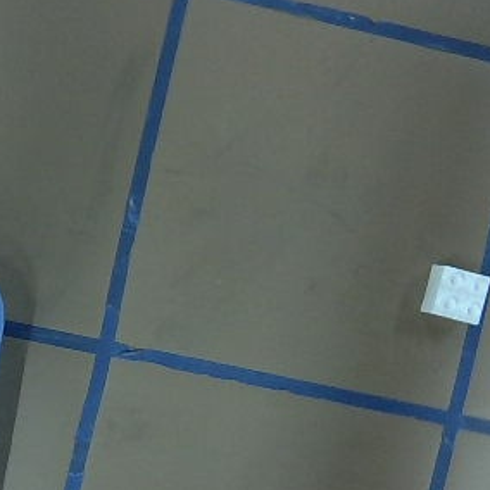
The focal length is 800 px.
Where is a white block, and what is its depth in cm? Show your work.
Location: (454, 292)
Opposite edges: (427, 287), (486, 301)
Apparent size = √((486 − 427)² + (301 − 287)²) = 61 px
Real size ≈ 3.8 cm
Distance = focal length × real size / apparent size = 800 × 3.8 / 61 = 49.8 cm
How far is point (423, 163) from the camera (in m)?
0.522
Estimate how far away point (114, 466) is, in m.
0.519
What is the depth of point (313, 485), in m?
0.529
